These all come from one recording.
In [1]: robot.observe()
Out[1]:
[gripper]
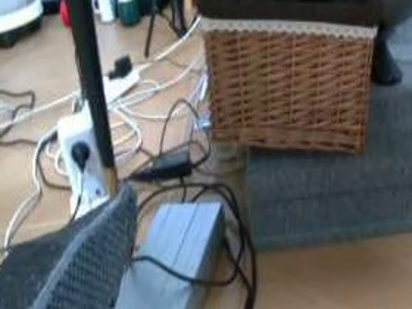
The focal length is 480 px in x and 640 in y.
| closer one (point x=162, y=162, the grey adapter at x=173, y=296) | grey adapter at x=173, y=296 |
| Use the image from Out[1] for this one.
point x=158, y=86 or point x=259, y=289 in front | point x=259, y=289 |
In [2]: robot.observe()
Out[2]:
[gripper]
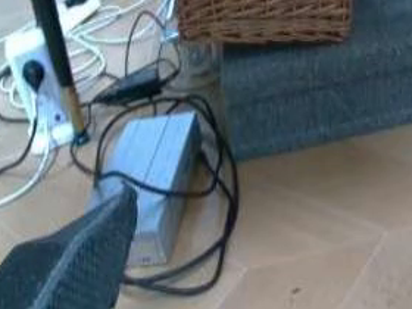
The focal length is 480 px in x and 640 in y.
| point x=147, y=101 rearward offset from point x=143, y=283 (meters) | 0.43 |
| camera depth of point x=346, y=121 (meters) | 0.80 |
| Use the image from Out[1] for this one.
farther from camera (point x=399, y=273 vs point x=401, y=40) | point x=401, y=40 |
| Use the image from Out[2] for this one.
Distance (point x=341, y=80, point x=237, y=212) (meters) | 0.24 |
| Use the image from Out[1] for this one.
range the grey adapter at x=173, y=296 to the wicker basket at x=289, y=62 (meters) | 0.36 |
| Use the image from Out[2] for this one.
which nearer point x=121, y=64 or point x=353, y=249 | point x=353, y=249 |
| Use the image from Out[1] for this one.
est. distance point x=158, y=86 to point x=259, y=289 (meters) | 0.92 |
